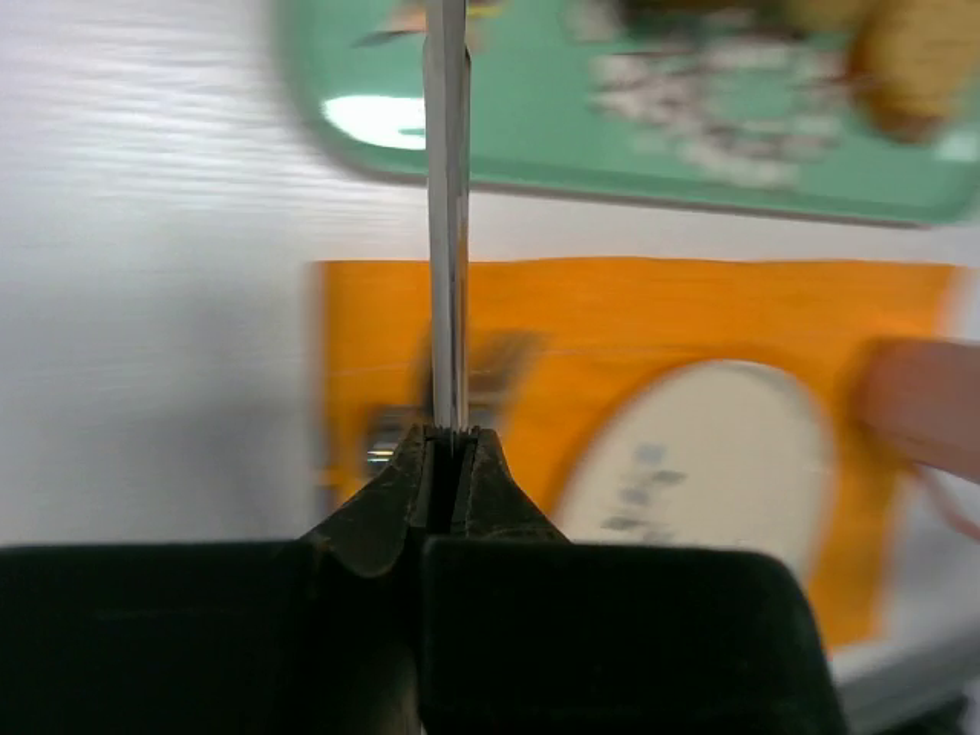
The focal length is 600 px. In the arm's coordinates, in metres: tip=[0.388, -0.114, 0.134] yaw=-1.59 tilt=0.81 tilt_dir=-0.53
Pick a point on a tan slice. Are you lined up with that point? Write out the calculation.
Tan slice: pixel (913, 62)
Spot straight below the gripper: (345, 368)
Offset right in the picture: about 0.292 m
Offset up in the picture: about 0.144 m
Picture right, in the arm's axes = (cos(yaw), sin(yaw)) = (cos(-1.59), sin(-1.59)) = (-0.019, -1.000)
Picture up, in the arm's axes = (-sin(yaw), cos(yaw)) = (1.000, -0.019)
Move = offset right * picture right + offset up * picture up = 0.292 * (-0.019, -1.000) + 0.144 * (1.000, -0.019) = (0.138, -0.295) m
Target = tip + move = (0.388, -0.114) + (0.138, -0.295) = (0.526, -0.409) m
Distance to move = sqrt(0.138^2 + (-0.295)^2) = 0.326 m
Lined up (within 0.02 m)? 0.326 >= 0.02, so no
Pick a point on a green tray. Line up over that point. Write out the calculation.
Green tray: pixel (760, 133)
Spot straight below the gripper: (345, 368)
Offset right in the picture: about 0.219 m
Offset up in the picture: about 0.107 m
Picture right, in the arm's axes = (cos(yaw), sin(yaw)) = (cos(-1.59), sin(-1.59)) = (-0.019, -1.000)
Picture up, in the arm's axes = (-sin(yaw), cos(yaw)) = (1.000, -0.019)
Move = offset right * picture right + offset up * picture up = 0.219 * (-0.019, -1.000) + 0.107 * (1.000, -0.019) = (0.103, -0.221) m
Target = tip + move = (0.388, -0.114) + (0.103, -0.221) = (0.491, -0.335) m
Distance to move = sqrt(0.103^2 + (-0.221)^2) = 0.244 m
Lined up to begin with (within 0.02 m)? 0.244 >= 0.02, so no
